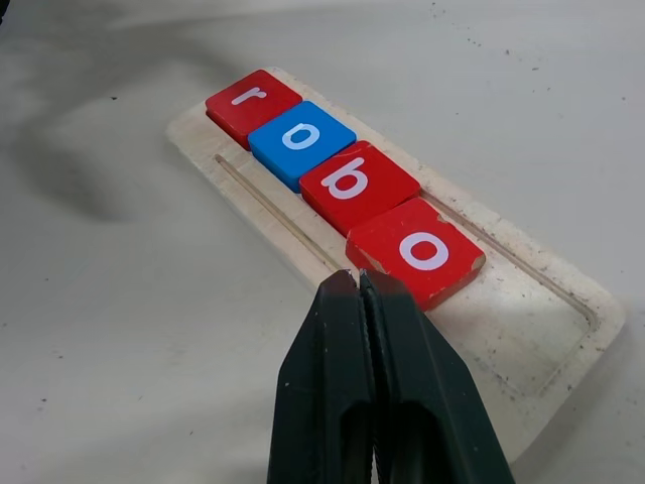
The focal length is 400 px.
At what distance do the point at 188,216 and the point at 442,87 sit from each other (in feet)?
0.405

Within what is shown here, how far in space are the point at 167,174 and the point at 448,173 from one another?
112 mm

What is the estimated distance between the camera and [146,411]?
0.114m

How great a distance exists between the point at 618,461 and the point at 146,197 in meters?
0.170

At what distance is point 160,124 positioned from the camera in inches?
7.14

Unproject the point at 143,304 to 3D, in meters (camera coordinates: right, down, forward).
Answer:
(-0.058, 0.021, 0.133)

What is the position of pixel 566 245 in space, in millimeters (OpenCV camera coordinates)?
(81, 2, 128)

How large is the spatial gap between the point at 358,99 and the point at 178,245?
101mm

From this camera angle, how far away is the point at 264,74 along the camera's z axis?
178 millimetres

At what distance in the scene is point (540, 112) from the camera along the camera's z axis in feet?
0.534

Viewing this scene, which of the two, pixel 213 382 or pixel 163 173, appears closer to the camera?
pixel 213 382

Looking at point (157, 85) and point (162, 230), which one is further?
point (157, 85)

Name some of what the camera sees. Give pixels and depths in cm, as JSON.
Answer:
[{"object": "wooden tray", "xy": [540, 322], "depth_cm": 11.6}]

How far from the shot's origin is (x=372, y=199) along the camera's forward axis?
134mm

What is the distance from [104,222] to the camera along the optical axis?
0.153 metres

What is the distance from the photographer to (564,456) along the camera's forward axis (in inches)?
3.83

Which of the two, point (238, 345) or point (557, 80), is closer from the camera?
point (238, 345)

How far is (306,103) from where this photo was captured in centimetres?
16.4
